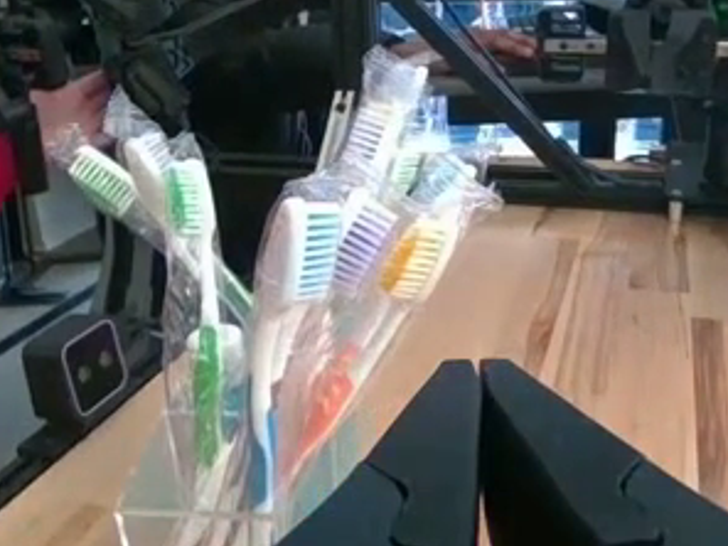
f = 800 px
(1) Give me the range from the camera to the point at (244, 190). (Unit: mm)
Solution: approximately 867mm
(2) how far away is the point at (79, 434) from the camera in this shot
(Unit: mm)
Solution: approximately 436mm
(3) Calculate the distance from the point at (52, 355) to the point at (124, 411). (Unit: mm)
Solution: approximately 57mm
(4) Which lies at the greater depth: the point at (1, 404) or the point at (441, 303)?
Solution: the point at (1, 404)
